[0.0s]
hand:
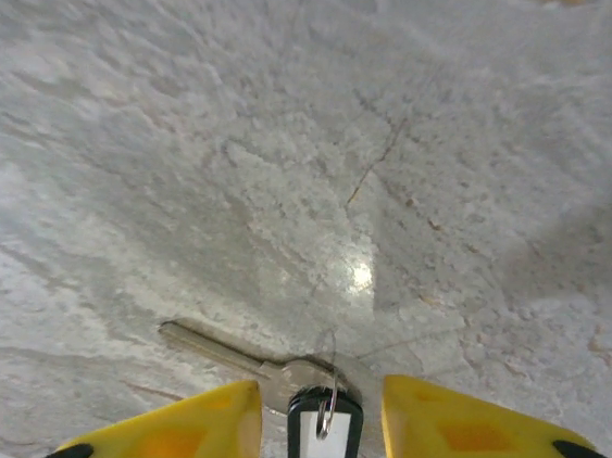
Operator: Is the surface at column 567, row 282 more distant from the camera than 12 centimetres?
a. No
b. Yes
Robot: a.
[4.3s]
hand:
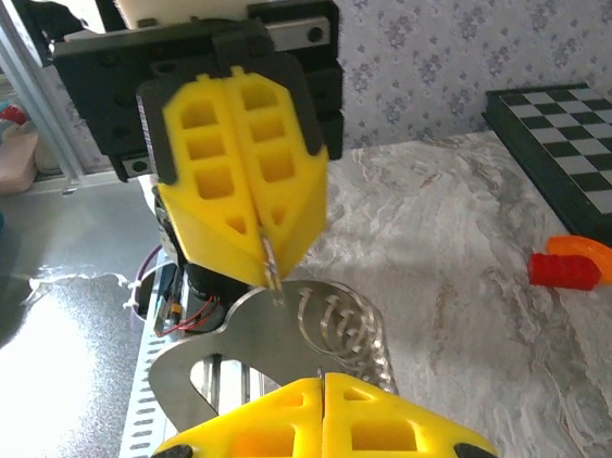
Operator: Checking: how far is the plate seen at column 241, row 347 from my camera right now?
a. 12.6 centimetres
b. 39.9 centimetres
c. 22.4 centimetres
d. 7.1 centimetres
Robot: a.
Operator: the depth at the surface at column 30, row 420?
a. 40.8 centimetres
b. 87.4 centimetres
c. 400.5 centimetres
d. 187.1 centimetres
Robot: a.
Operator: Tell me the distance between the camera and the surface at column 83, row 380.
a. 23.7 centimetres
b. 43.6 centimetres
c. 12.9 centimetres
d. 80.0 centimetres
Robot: b.
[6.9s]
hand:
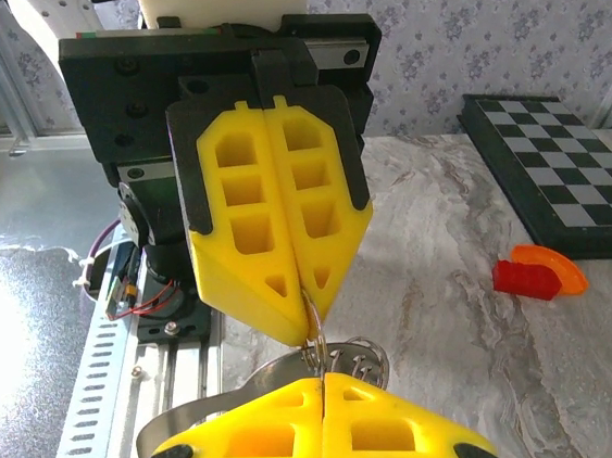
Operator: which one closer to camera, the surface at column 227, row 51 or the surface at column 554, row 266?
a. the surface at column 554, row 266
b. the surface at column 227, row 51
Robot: b.
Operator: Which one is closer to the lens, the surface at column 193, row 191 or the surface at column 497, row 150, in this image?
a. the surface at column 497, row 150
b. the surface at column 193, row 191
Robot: b.
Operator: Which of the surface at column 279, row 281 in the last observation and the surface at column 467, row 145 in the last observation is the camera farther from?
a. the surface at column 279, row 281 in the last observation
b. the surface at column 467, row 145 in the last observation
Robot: b.
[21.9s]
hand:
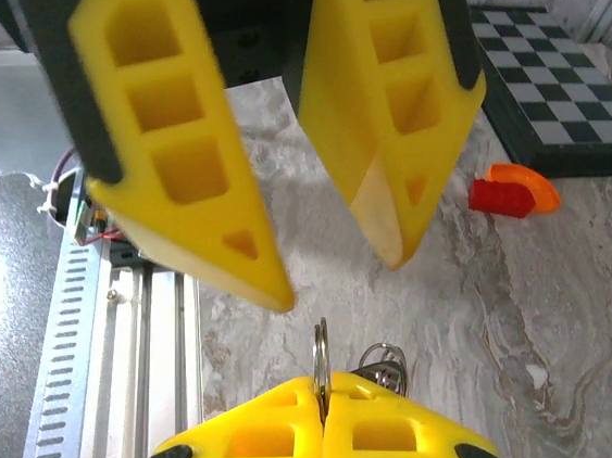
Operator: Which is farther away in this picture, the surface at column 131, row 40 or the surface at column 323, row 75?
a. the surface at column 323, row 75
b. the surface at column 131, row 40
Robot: a.
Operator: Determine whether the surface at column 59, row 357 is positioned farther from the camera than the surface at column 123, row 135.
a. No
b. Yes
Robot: b.
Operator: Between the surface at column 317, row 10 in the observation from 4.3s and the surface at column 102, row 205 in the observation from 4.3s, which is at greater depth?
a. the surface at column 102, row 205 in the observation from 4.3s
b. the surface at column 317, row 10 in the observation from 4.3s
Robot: a.
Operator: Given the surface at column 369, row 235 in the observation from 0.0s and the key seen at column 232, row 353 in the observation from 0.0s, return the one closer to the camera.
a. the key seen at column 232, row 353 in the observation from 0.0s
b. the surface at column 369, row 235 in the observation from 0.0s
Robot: b.
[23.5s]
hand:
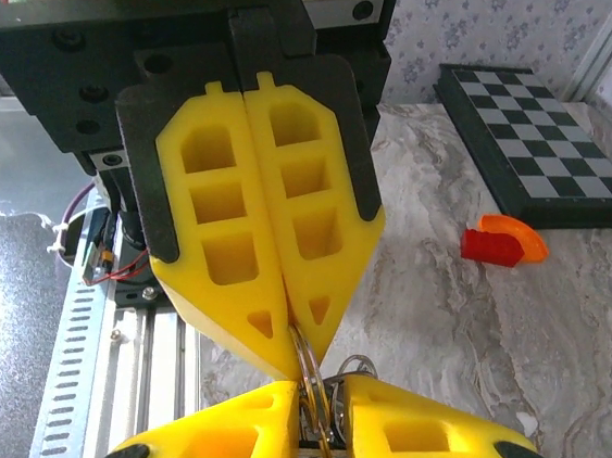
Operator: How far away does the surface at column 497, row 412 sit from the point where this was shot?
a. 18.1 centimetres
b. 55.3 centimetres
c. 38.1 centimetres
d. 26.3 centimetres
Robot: c.
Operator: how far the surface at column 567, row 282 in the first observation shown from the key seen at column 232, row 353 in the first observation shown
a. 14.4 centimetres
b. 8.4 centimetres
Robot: b.
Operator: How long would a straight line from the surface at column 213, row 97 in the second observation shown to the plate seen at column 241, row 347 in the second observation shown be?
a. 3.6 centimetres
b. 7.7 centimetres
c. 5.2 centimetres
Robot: b.
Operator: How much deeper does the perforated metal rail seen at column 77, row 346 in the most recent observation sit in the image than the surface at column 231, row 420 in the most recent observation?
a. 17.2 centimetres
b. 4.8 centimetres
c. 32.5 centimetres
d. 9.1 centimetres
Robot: c.
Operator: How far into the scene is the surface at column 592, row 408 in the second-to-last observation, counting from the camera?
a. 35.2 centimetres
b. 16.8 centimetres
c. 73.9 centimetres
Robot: a.
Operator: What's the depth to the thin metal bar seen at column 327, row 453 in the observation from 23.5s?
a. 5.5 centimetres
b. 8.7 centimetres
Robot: b.
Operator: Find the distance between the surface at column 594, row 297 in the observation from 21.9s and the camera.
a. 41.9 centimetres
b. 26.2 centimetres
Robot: a.
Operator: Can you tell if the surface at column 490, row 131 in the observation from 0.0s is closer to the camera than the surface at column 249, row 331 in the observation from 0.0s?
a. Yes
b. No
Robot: a.
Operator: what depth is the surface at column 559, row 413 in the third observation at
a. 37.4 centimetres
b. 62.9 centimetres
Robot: a.
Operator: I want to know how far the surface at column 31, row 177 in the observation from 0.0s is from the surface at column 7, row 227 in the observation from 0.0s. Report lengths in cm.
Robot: 1.6 centimetres
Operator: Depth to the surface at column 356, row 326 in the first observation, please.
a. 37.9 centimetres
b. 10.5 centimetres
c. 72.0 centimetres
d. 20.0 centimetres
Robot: b.
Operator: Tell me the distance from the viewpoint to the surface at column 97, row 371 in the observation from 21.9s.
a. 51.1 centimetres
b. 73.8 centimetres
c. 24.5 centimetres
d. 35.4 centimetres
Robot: d.
